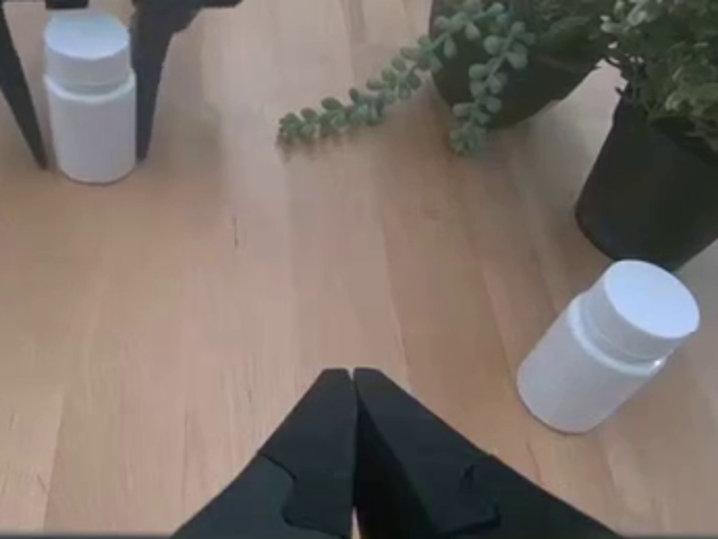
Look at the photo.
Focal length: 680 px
[request] Check whether the width of the upright white pill bottle is under 72mm.
[reply] Yes.
[request] what length is the upright white pill bottle
Use mm. A rough figure will do. Just the number.
[reply] 78
